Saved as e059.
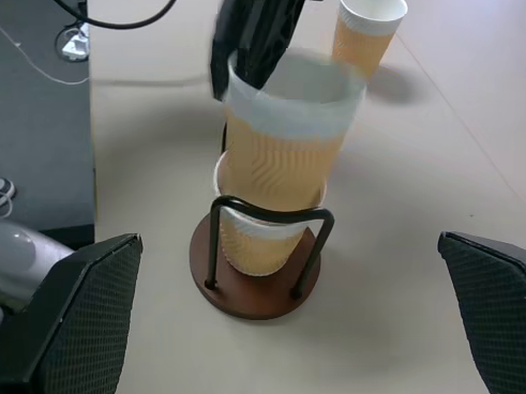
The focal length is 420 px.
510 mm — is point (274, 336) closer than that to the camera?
yes
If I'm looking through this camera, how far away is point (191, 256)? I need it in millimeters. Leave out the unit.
327
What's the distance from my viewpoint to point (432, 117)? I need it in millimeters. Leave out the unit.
471
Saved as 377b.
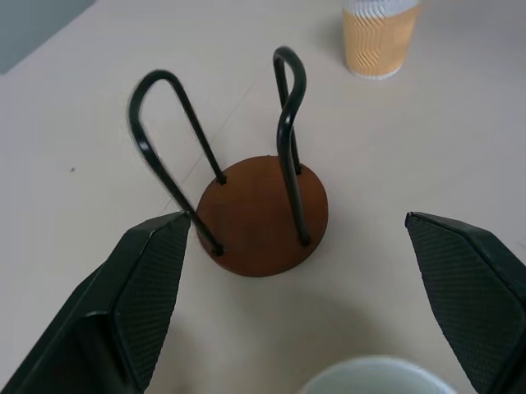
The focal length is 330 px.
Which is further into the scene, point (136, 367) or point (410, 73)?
point (410, 73)
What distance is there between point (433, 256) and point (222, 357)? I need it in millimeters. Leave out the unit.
170
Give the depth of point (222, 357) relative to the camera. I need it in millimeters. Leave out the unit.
213
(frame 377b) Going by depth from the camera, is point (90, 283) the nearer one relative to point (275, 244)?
yes
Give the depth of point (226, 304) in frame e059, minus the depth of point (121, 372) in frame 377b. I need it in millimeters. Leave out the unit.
243
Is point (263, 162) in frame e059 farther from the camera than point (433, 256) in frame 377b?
yes
